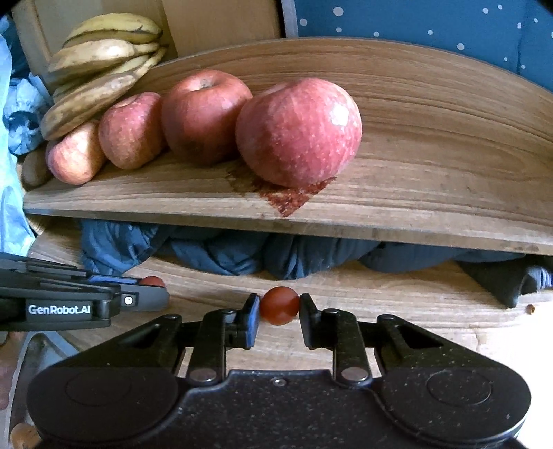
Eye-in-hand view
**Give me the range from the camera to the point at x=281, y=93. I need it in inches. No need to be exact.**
4 in

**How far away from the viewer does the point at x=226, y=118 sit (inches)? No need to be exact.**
6 in

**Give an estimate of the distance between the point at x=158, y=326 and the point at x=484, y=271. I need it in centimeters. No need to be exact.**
21 cm

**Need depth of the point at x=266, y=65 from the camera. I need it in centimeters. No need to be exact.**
16 cm

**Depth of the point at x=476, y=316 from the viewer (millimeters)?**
142 mm

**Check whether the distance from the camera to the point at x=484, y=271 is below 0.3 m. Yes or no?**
yes

